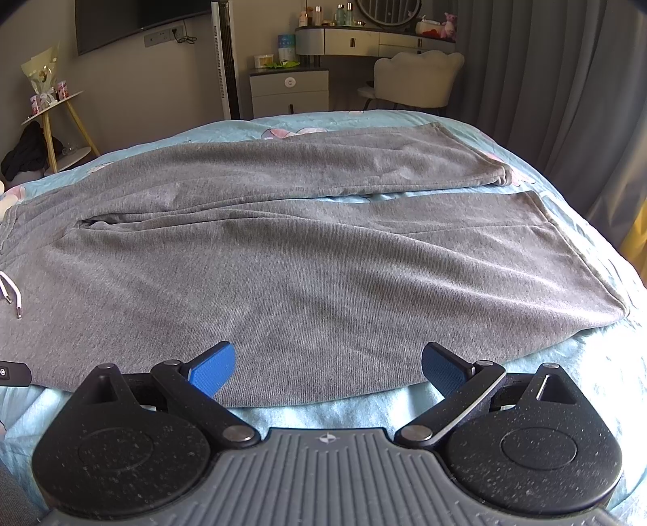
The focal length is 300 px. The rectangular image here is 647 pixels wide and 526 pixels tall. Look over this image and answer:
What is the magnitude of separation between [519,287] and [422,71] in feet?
4.224

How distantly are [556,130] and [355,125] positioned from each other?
90.7 cm

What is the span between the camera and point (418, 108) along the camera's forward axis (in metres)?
1.327

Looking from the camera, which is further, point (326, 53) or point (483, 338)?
point (326, 53)

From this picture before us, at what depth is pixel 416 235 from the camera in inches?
12.44

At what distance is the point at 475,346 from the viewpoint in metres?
0.216

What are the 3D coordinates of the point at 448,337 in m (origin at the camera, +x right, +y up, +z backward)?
(0.096, -0.051, -0.225)

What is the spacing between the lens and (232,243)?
0.297 meters

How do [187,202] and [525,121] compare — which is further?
[525,121]

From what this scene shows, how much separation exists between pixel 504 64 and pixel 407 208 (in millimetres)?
1362

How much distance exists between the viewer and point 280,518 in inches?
1.41

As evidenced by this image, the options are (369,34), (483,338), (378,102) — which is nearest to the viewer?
(483,338)

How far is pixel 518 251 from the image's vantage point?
1.001 ft

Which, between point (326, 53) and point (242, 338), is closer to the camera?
point (242, 338)

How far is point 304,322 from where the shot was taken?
23.9cm

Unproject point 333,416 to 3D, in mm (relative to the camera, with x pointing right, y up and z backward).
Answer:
(3, -94, -186)

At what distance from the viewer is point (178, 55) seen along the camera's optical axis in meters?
1.300

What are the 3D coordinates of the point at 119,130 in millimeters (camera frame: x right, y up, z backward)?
(-1370, 945, -1464)

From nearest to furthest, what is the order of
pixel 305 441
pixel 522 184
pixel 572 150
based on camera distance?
pixel 305 441 < pixel 522 184 < pixel 572 150

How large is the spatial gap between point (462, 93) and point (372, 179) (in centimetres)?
148.9

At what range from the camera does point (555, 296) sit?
0.254m

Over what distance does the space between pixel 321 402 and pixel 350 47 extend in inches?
61.87

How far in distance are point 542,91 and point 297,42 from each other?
1.267m
